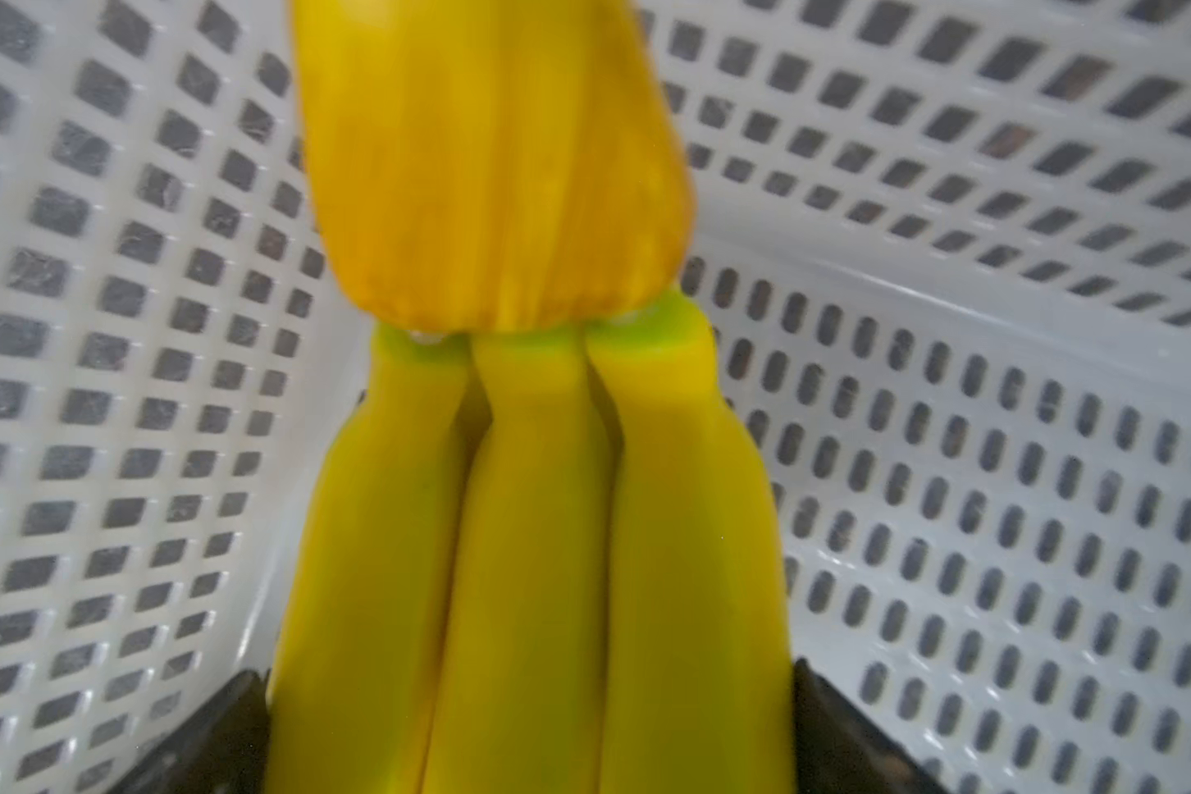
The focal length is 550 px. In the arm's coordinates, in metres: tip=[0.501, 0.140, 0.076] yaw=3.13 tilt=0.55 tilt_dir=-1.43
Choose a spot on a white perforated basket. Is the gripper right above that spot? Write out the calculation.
White perforated basket: pixel (1013, 103)
Spot straight below the gripper: (559, 601)
Offset right in the image ≈ 0.080 m
Offset up in the image ≈ 0.096 m
Image right, in the arm's axes = (cos(yaw), sin(yaw)) = (cos(3.13), sin(3.13)) = (-1.000, 0.012)
Image up, in the arm's axes = (-sin(yaw), cos(yaw)) = (-0.012, -1.000)
Move = offset right × image right + offset up × image up = 0.080 × (-1.000, 0.012) + 0.096 × (-0.012, -1.000) = (-0.081, -0.095) m
Target = tip + move = (0.501, 0.140) + (-0.081, -0.095) = (0.420, 0.045) m
Distance to move = √((-0.081)² + (-0.095)²) = 0.125 m
Lined up (within 0.02 m)? 0.125 ≥ 0.02, so no
